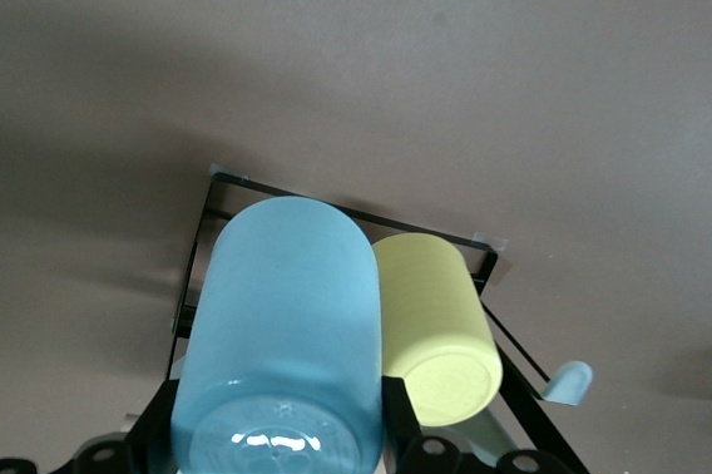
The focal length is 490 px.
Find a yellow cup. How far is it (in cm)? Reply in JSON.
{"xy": [436, 330], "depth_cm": 21.5}
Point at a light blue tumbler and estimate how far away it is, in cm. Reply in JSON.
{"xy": [281, 337], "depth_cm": 12.3}
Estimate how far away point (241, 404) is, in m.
0.113
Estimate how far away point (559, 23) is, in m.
0.332
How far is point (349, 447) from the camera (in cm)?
11.9
